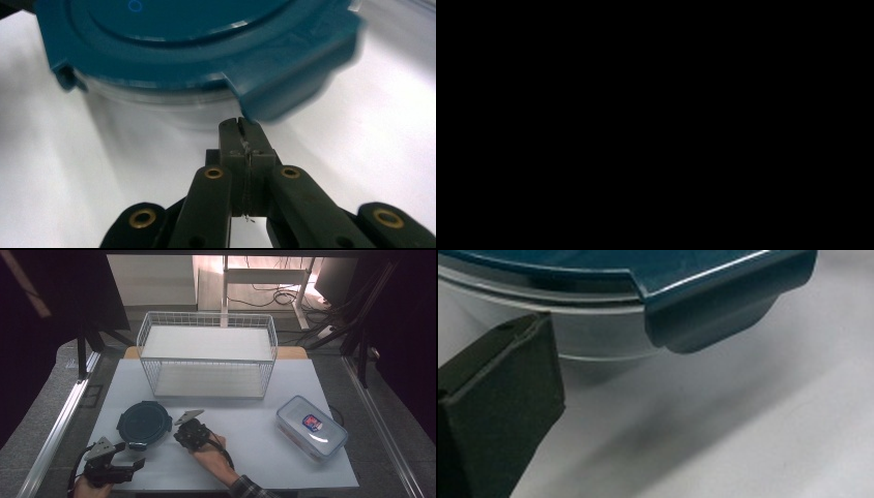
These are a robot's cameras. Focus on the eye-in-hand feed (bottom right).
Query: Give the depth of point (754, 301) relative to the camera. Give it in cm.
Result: 10.0cm.
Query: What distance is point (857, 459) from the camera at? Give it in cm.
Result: 13.8cm.
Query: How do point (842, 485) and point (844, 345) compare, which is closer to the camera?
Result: Point (842, 485).
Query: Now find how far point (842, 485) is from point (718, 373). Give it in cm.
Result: 5.7cm.
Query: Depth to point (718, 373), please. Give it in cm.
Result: 15.0cm.
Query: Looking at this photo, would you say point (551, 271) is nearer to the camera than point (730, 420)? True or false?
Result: True.
